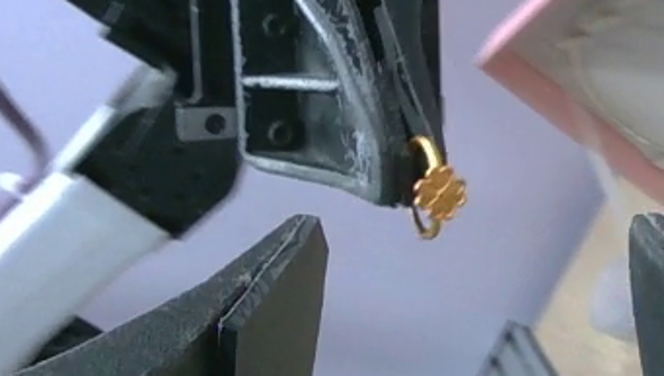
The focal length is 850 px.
Q1. distance camera the point at (583, 37)
A1. 15.8 inches

Q2. distance camera the point at (509, 302)
A2. 33.0 inches

Q3. distance camera the point at (470, 355)
A3. 33.8 inches

Q4. distance camera the point at (583, 330)
A4. 28.2 inches

Q5. distance camera the point at (226, 86)
A5. 10.1 inches

Q6. distance camera the point at (271, 123)
A6. 9.5 inches

Q7. Find out if the point at (355, 343) is farther than 20 inches from the camera
Write 1 for yes and 0 for no.
A7. 1

